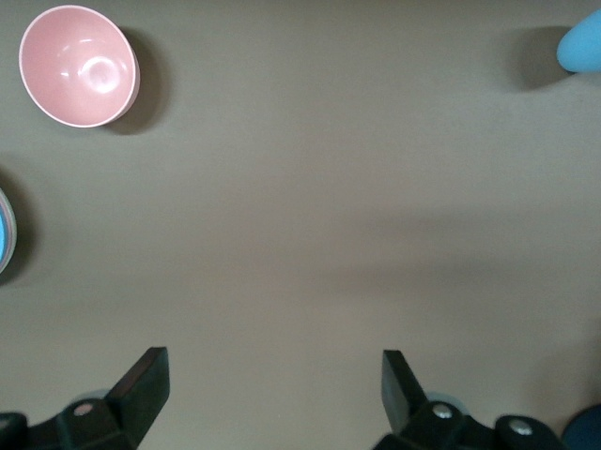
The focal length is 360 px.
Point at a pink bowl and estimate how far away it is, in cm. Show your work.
Position in the image: (78, 65)
Endpoints: (32, 97), (124, 35)
Span in pixels = √((124 - 32)² + (97 - 35)²) = 111 px
Physical span ≈ 13.5 cm
Distance = focal length × physical span / span in pixels = 360 × 13.5 / 111 = 43.8 cm
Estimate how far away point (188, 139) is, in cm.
49.4
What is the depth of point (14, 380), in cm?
56.2
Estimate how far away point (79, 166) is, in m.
0.501
